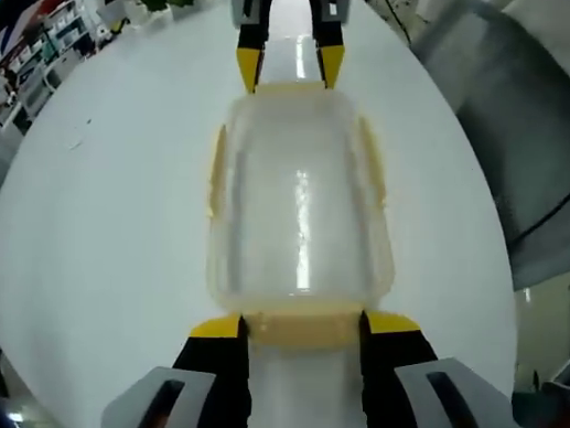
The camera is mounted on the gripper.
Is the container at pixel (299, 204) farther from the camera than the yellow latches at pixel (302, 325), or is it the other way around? the container
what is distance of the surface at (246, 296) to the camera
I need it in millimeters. 164 millimeters
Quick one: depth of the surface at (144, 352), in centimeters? 14.8 centimeters
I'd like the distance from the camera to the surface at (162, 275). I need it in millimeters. 176 millimeters
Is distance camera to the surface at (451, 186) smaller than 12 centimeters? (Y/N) N
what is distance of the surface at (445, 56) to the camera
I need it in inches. 10.3 inches
